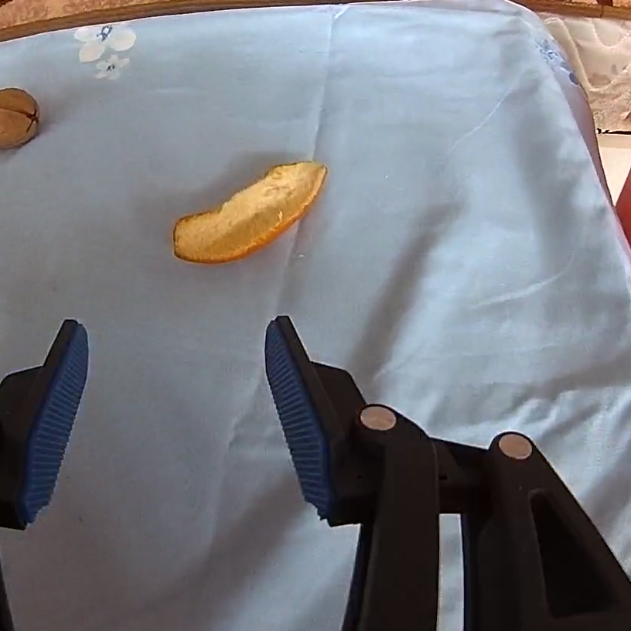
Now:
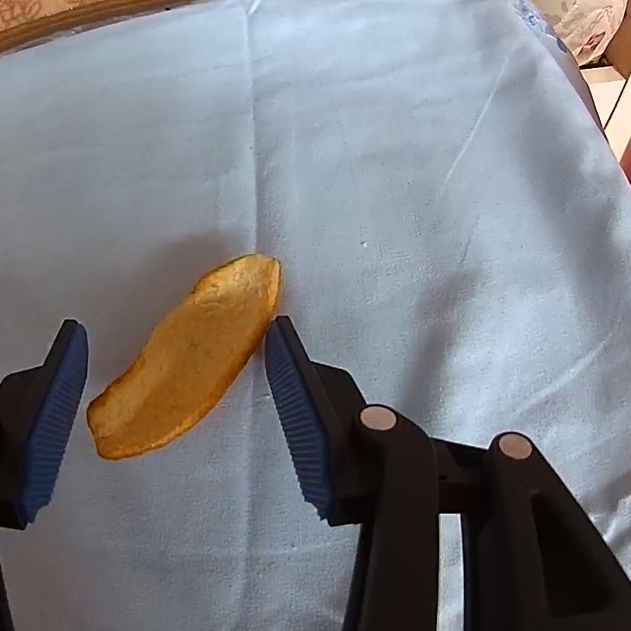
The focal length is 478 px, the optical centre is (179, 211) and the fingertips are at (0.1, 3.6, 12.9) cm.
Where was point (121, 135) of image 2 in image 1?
[226, 85]
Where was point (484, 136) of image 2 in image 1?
[489, 125]
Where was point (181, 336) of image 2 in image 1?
[249, 201]
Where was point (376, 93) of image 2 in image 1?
[415, 86]
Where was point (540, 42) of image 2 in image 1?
[550, 69]
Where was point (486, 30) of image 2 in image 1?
[508, 55]
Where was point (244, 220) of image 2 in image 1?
[305, 148]
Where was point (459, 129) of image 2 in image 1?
[472, 119]
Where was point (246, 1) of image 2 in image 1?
[333, 10]
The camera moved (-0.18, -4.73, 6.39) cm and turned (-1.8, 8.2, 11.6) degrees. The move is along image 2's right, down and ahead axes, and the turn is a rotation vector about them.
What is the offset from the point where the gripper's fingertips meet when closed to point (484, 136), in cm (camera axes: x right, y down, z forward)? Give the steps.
Match in image 1: (489, 125)
Lens distortion: too large to triangulate
Depth ≈ 14.6 cm
Right of the camera ≈ 11.1 cm
Down from the camera ≈ -2.7 cm
Offset = (right, down, depth) - fingertips = (11.1, -2.7, 14.6) - (0.1, 3.6, 12.9) = (11.0, -6.3, 1.7) cm
Between the fingers? no
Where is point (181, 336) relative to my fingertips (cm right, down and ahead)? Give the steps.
Match in image 1: (249, 201)
Lens distortion: small
Corrected for the turn = (249, 201) rotated by (1.8, -8.2, -11.6) degrees = (176, 179)
Disparity in y = 179 - 336 = -157 px
Pixels from centre = 179 - 211 = -32 px
Depth = (focal length · move down - pixels from centre · move ahead) / disparity = (478 · (-4.73) - (-32) · 6.39) / (-157) = (-2260.94 - (-204.48)) / (-157) = -2056.46 / (-157) = 13.1 cm
Right of the camera = (x - centre x) · depth / focal length = (181 - 179) · 13.1 / 478 = 0.1 cm
Down from the camera = (y - centre y) · depth / focal length = (336 - 211) · 13.1 / 478 = 3.4 cm
Offset = (right, down, depth) - fingertips = (0.1, 3.4, 13.1) - (0.1, 3.6, 12.9) = (0.0, -0.2, 0.2) cm
Between the fingers? yes
